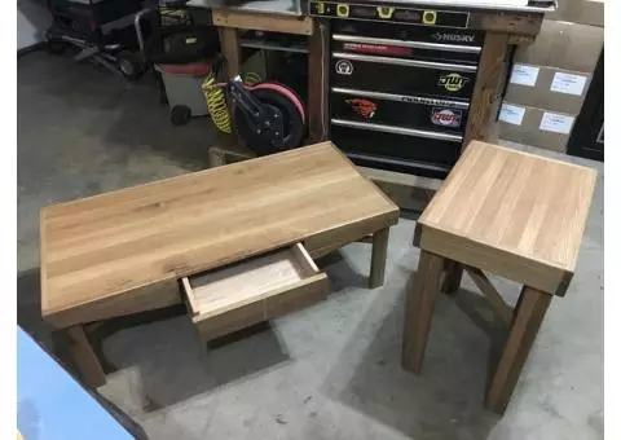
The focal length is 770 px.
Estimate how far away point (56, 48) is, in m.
4.70
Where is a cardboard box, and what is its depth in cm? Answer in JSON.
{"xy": [547, 88], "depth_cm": 345.5}
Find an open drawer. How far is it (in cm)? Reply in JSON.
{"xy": [254, 291], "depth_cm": 239.9}
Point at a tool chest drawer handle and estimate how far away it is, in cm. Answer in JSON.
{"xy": [408, 43], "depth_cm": 287.1}
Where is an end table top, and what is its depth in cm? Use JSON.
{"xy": [515, 205], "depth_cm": 236.5}
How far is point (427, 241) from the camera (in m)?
2.32
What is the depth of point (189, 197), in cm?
269.4
